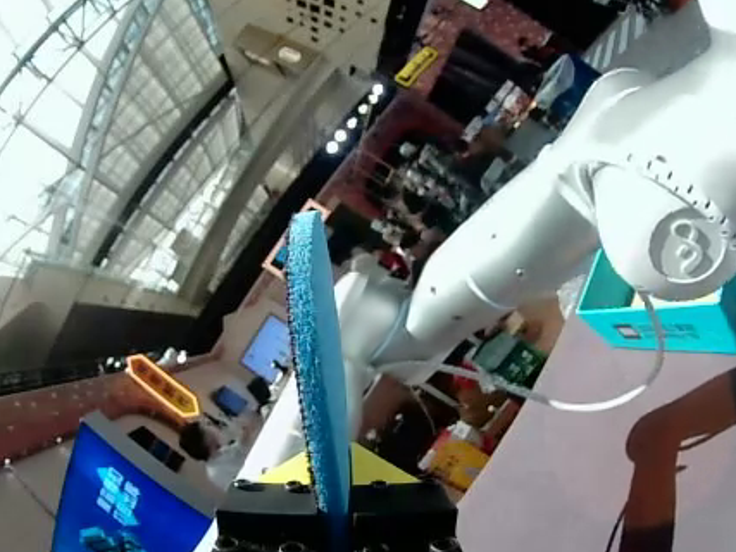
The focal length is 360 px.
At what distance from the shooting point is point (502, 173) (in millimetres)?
3657

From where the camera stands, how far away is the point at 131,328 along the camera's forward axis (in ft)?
17.082

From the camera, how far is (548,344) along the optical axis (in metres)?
2.106

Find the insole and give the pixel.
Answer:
(314, 388)

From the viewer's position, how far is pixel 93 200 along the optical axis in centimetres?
385.6

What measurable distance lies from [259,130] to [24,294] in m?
4.657

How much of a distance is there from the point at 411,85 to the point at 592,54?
3.254 metres

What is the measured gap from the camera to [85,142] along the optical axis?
331.4cm

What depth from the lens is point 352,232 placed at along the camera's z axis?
6759 mm

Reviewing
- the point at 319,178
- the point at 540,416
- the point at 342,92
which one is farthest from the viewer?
the point at 319,178

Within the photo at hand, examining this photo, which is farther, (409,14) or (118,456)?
(409,14)

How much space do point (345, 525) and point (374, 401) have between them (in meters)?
2.603

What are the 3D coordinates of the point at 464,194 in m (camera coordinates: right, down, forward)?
(1.291, -1.104, 4.663)

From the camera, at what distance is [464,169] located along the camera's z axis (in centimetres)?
395.5

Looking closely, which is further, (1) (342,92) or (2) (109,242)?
(1) (342,92)

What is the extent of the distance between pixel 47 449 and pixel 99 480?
2242mm

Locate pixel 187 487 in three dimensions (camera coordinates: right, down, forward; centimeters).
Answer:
(-58.9, 68.7, 93.7)

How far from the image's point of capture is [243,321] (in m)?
7.014
